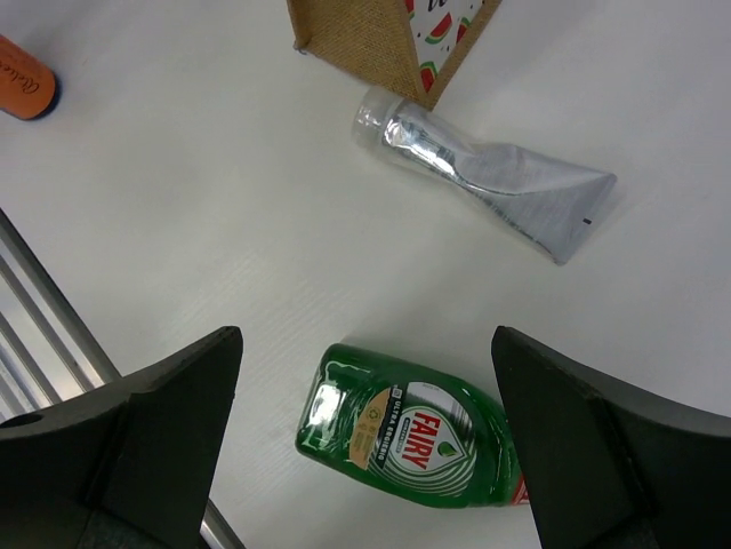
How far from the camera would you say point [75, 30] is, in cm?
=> Estimated at 41.9 centimeters.
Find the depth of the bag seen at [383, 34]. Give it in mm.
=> About 312 millimeters.
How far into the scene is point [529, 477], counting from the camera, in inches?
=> That's 4.6 inches.
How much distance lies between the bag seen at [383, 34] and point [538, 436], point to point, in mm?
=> Roughly 293 millimeters in a straight line.
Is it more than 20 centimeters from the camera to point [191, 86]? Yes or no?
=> yes
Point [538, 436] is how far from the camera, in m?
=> The camera is 0.111 meters from point [538, 436].
